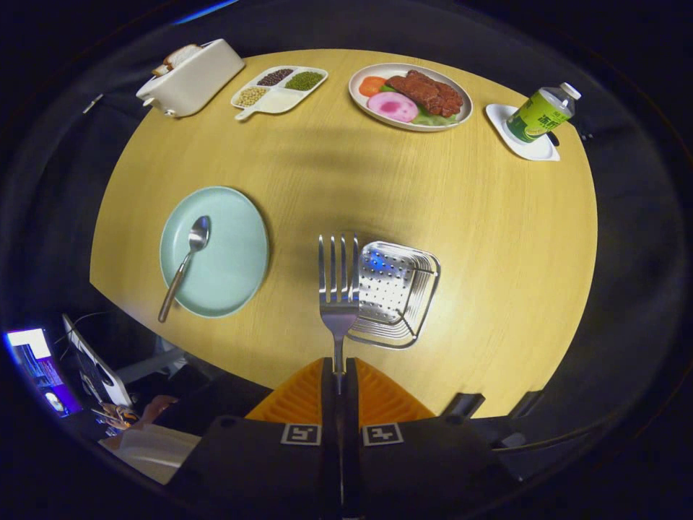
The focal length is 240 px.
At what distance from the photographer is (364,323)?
291mm

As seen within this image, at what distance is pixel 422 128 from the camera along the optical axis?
277mm

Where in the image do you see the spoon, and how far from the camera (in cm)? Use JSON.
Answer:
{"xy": [186, 263], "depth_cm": 31.4}

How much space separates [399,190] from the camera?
30.2cm

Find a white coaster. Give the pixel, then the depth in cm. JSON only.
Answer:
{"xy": [521, 149], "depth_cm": 27.3}

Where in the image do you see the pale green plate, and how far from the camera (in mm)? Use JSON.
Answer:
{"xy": [228, 278], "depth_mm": 319}

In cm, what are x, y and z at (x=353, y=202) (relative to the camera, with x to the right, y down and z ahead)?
(0.9, -8.8, 30.9)

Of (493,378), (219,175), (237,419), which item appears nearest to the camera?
(237,419)

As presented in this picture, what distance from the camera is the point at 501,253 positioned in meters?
0.283

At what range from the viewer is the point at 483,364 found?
27.8 centimetres

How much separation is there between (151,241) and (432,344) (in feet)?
1.728

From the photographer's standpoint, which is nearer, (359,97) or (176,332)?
(359,97)

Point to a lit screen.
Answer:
(37, 361)

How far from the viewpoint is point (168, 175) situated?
0.343 m

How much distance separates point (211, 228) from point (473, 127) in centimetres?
46.5

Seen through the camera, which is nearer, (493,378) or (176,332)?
(493,378)

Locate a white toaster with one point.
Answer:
[192, 78]

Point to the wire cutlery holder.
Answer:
(395, 292)

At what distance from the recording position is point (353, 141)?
31.1 cm

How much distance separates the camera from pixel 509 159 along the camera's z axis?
0.283 metres

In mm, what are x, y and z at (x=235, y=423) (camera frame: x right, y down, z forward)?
(-40, 67, 58)

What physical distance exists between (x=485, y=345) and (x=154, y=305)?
0.582 meters

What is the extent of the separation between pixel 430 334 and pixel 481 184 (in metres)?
0.255
